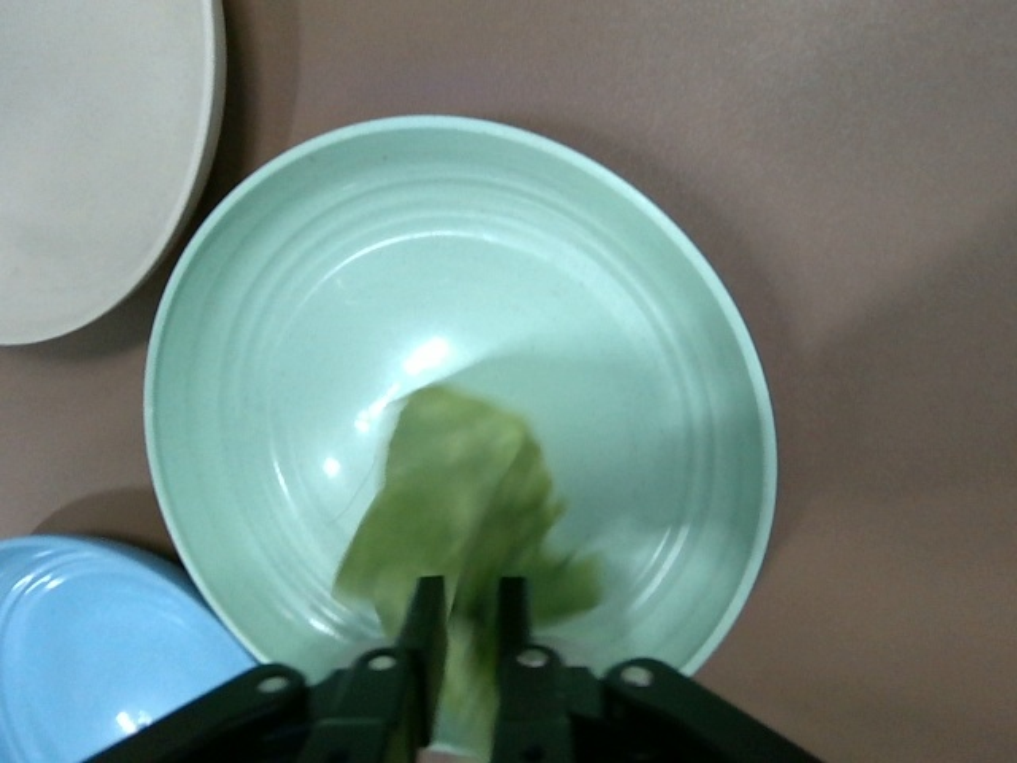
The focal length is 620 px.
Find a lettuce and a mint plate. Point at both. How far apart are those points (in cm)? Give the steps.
Lettuce: at (461, 501), depth ≈ 17.8 cm
Mint plate: at (255, 271), depth ≈ 18.8 cm
Offset across the image ≈ 9.4 cm
Depth offset = 18.8 − 17.8 = 1.0 cm
Straight-line distance = √(offset across the image² + depth offset²) = √(9.4² + 1.0²) = 9.5 cm
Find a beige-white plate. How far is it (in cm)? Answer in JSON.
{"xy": [89, 159], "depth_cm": 20.5}
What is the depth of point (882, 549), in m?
0.18
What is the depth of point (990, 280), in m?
0.16
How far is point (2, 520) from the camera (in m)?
0.27
